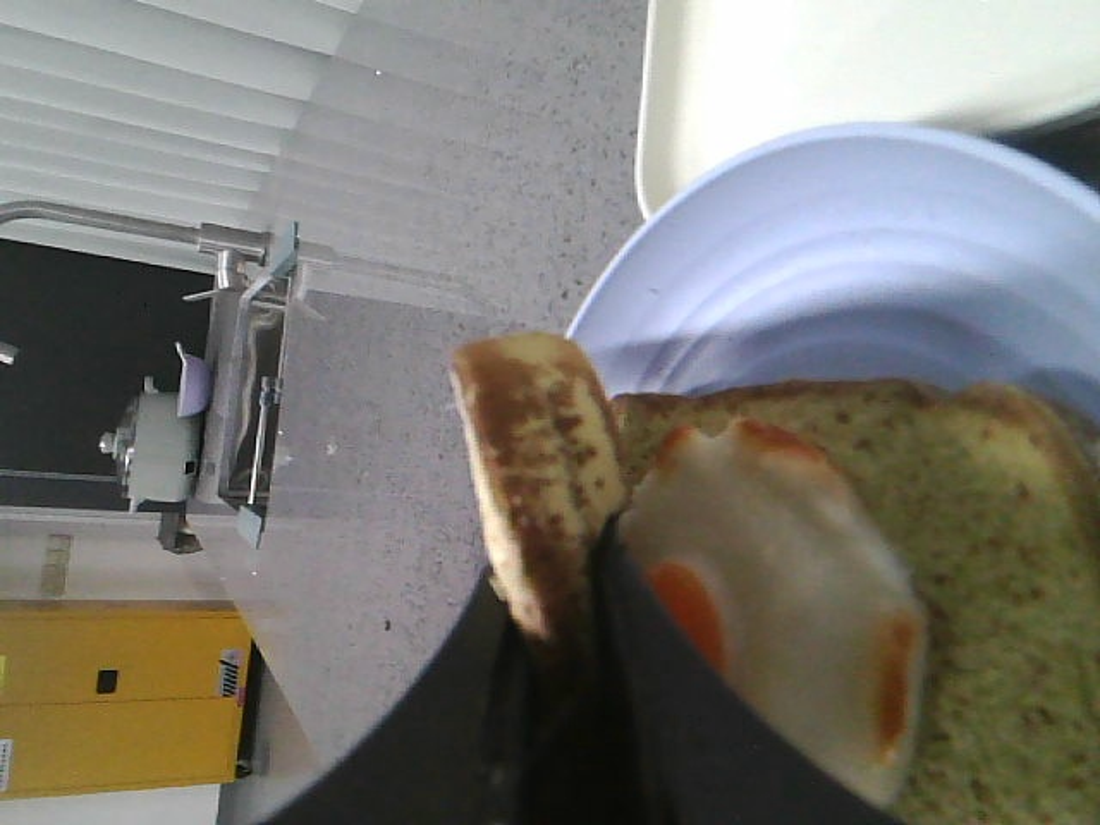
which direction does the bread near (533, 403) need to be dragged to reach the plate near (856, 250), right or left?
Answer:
Right.
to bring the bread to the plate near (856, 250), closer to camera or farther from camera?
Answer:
Farther.
